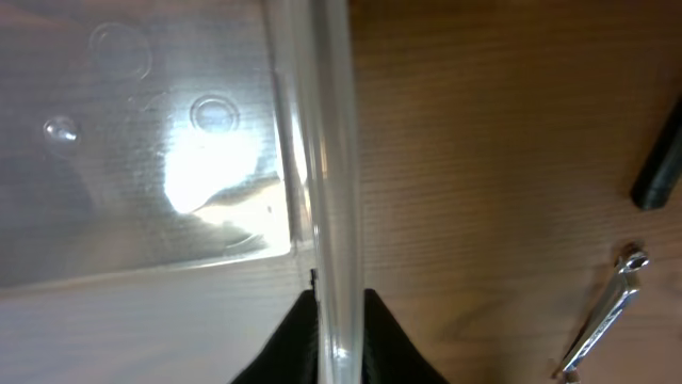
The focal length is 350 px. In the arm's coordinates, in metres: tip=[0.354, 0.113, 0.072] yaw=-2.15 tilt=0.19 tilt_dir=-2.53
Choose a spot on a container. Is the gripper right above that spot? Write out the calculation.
Container: at (178, 149)
Going straight down, the gripper lands at: (308, 179)
Error right in the image ≈ -0.055 m
Error up in the image ≈ 0.019 m
Image right, in the arm's axes = (cos(yaw), sin(yaw)) = (cos(-2.15), sin(-2.15)) = (-0.547, -0.837)
Image up, in the arm's axes = (-sin(yaw), cos(yaw)) = (0.837, -0.547)
Move = error right × image right + error up × image up = -0.055 × (-0.547, -0.837) + 0.019 × (0.837, -0.547) = (0.046, 0.036) m
Goal = tip + move = (0.354, 0.113) + (0.046, 0.036) = (0.400, 0.149) m
Distance to move = √(0.046² + 0.036²) = 0.058 m
Lined up (within 0.02 m)? 0.058 ≥ 0.02, so no
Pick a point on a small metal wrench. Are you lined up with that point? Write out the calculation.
Small metal wrench: at (621, 289)
Going straight down, the gripper lands at: (308, 179)
Error right in the image ≈ 0.214 m
Error up in the image ≈ -0.098 m
Image right, in the arm's axes = (cos(yaw), sin(yaw)) = (cos(-2.15), sin(-2.15)) = (-0.547, -0.837)
Image up, in the arm's axes = (-sin(yaw), cos(yaw)) = (0.837, -0.547)
Move = error right × image right + error up × image up = 0.214 × (-0.547, -0.837) + (-0.098) × (0.837, -0.547) = (-0.199, -0.126) m
Goal = tip + move = (0.354, 0.113) + (-0.199, -0.126) = (0.155, -0.013) m
Distance to move = √((-0.199)² + (-0.126)²) = 0.236 m
Lined up (within 0.02 m)? 0.236 ≥ 0.02, so no
